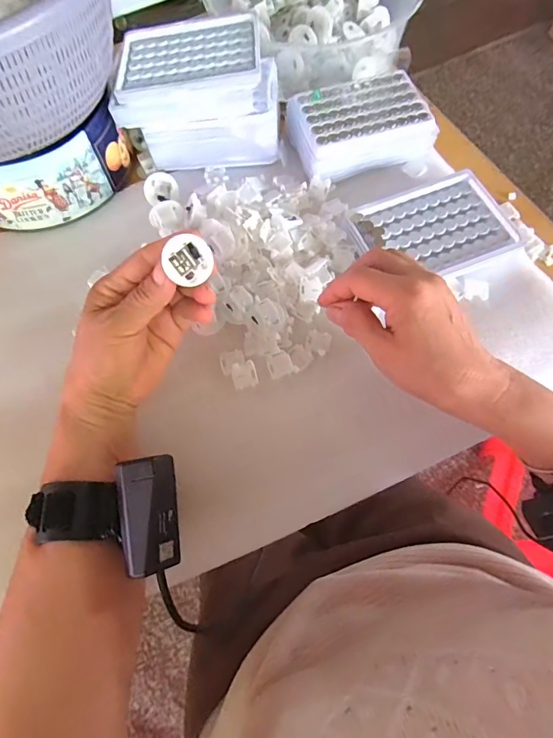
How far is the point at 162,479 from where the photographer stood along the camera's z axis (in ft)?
0.869

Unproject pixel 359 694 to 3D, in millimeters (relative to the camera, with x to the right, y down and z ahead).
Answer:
(46, 180, 235)

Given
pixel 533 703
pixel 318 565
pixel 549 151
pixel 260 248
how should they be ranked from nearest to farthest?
1. pixel 533 703
2. pixel 260 248
3. pixel 318 565
4. pixel 549 151

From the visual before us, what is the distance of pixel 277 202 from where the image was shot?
41.5 centimetres

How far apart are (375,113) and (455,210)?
5.10 inches

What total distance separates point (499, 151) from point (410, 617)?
1593 millimetres

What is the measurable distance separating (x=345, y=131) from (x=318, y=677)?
17.86 inches

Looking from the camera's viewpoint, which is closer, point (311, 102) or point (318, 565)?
point (311, 102)

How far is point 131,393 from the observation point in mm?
308

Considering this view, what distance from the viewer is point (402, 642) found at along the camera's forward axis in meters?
0.273

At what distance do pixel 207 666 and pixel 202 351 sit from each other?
0.315 m

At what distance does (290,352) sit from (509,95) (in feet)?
5.606

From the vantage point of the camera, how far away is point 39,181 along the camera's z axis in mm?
387

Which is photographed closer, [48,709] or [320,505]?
[48,709]

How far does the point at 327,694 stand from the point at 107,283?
0.961 feet

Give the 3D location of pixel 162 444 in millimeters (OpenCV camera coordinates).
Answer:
(-86, 57, 321)

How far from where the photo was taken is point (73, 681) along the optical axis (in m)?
0.250

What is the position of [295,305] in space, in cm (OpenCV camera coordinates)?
(1.7, -5.6, 37.7)

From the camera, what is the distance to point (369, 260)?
0.981 ft

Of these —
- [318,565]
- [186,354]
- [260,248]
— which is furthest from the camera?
[318,565]

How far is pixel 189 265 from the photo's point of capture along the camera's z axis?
0.935ft

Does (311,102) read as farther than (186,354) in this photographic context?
Yes

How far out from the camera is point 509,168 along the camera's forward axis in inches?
55.22
